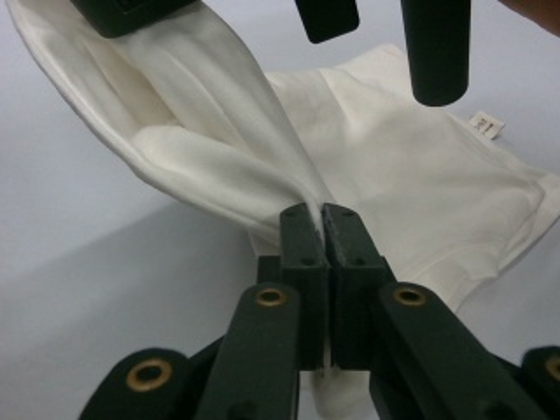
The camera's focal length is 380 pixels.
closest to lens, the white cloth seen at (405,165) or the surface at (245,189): surface at (245,189)
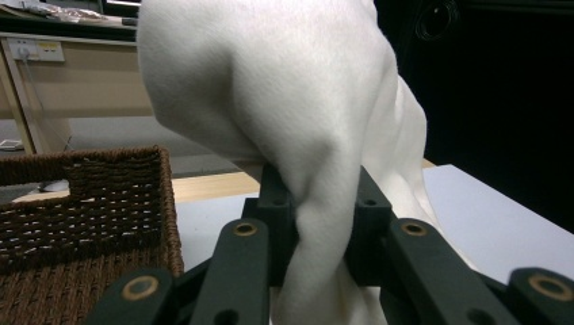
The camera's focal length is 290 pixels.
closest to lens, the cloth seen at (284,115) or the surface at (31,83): cloth seen at (284,115)
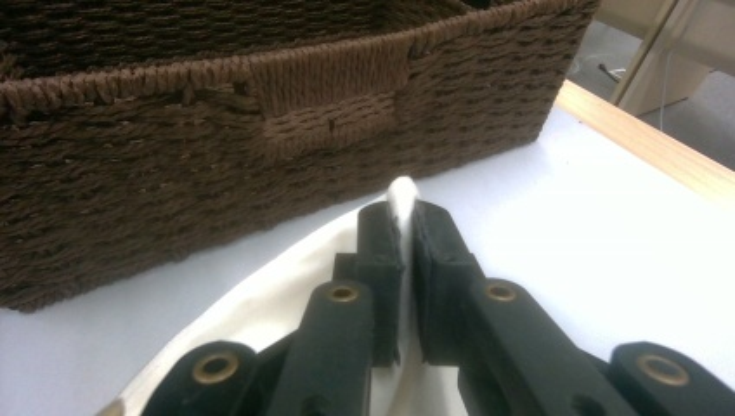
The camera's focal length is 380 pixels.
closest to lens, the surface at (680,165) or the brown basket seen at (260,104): brown basket seen at (260,104)
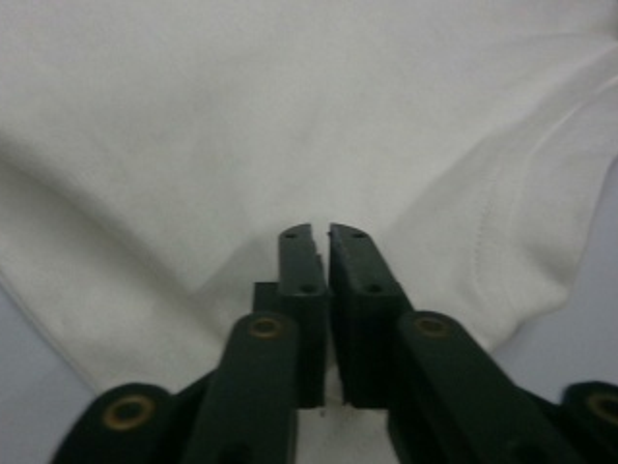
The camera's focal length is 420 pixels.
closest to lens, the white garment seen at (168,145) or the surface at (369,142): white garment seen at (168,145)
